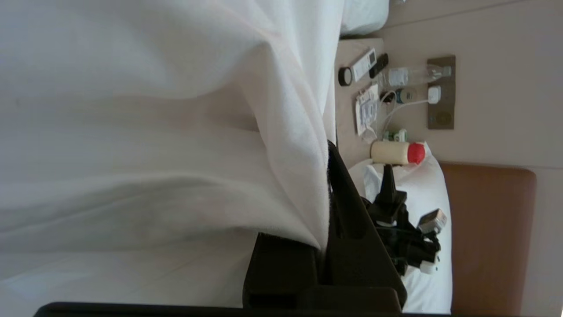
Find the depth of the surface at (479, 301). Give it in centimetres.
108
Estimate how far from the lens the surface at (371, 123) is. Give it in centimetres.
98
distance camera the surface at (453, 59)
Give it in centimetres.
95
So how far away from us is the surface at (470, 196) in this picture in centimetres?
101
